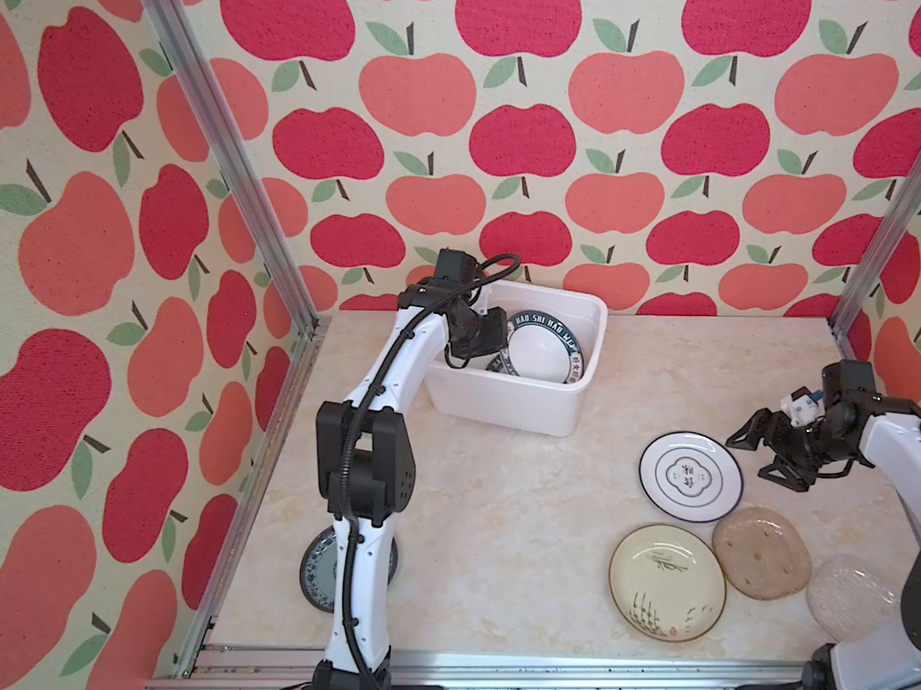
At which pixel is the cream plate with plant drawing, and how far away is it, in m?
(666, 582), 0.859 m
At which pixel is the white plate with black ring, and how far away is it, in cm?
(692, 477), 98.5 cm
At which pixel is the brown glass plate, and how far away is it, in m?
(759, 551), 0.908 m
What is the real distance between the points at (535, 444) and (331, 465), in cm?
48.1
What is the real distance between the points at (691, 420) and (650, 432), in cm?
8.5
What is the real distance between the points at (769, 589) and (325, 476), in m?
0.680
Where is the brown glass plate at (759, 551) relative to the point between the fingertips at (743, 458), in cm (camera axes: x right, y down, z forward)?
3.2, 15.4, 1.8
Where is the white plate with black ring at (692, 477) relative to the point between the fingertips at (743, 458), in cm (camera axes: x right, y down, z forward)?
-5.5, 4.7, 9.5
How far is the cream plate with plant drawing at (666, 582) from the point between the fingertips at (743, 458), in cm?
22.8
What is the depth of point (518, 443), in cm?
103.2
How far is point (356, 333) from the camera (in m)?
1.216
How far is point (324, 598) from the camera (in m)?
0.851
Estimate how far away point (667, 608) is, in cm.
84.1
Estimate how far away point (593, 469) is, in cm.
100.1
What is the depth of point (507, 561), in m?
0.902
